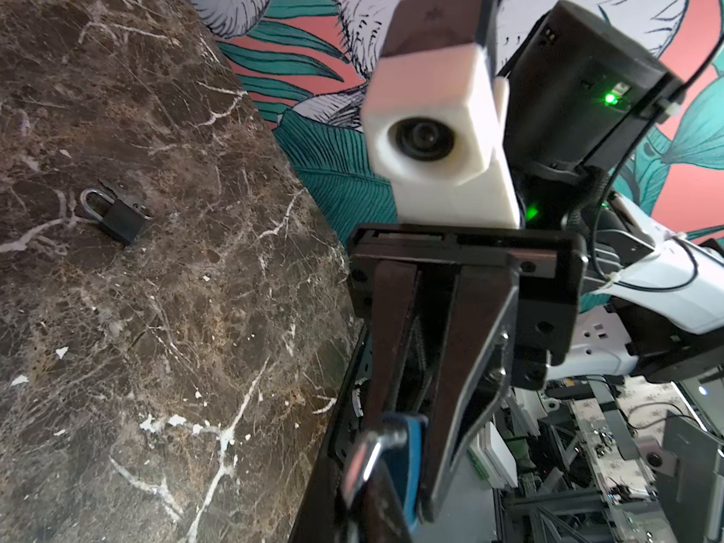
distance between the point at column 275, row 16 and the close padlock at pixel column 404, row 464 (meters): 0.707
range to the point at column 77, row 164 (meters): 0.310
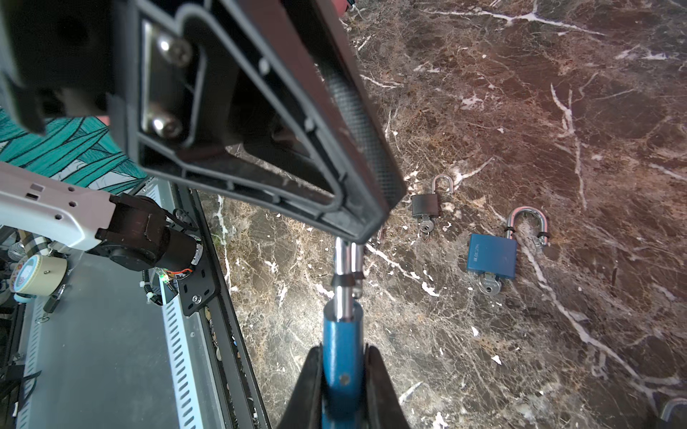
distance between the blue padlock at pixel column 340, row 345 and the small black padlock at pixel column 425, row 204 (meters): 0.265
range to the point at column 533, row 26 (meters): 0.358
